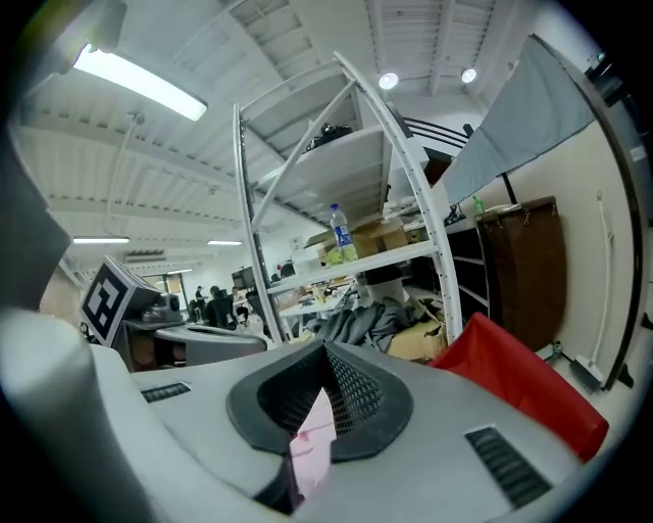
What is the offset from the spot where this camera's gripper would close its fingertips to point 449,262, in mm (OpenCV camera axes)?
(330, -44, 229)

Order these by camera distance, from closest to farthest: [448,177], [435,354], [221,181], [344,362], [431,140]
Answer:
1. [344,362]
2. [435,354]
3. [448,177]
4. [221,181]
5. [431,140]

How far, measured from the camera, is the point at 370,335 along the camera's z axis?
0.471m

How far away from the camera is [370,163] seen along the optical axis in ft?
2.116

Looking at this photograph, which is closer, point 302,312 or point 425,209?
point 425,209

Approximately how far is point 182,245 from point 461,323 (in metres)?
5.796

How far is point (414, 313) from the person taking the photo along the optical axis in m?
0.477

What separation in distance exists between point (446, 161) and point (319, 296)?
3854 mm

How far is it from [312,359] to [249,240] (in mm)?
538

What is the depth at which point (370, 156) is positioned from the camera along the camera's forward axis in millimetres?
590

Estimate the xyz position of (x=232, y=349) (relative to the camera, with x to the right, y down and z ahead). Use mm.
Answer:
(-104, 103, 144)

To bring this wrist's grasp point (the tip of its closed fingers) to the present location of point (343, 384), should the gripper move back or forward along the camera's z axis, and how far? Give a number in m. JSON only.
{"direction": "back", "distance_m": 0.029}

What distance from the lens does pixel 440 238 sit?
34.5 cm

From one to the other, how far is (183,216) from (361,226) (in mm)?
3766

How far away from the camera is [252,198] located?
57.3cm

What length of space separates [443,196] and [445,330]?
2.321 meters

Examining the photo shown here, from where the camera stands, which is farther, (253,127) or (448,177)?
(448,177)

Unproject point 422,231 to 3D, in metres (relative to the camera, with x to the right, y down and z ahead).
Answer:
(2.142, -0.590, 3.004)

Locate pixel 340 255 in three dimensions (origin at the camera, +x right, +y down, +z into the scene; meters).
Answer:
(0.062, -0.010, 0.602)

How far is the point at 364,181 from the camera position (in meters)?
0.807

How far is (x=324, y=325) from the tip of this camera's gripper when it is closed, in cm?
54.3

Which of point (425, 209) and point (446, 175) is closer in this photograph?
point (425, 209)

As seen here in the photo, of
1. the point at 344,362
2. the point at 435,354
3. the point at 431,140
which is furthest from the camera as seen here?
the point at 431,140

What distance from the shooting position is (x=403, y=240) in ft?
2.173

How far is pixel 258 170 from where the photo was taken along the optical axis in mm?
2322

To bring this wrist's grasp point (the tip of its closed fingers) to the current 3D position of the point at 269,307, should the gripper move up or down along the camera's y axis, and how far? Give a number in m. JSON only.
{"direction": "down", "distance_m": 0.122}

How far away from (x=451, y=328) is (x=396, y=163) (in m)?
3.311
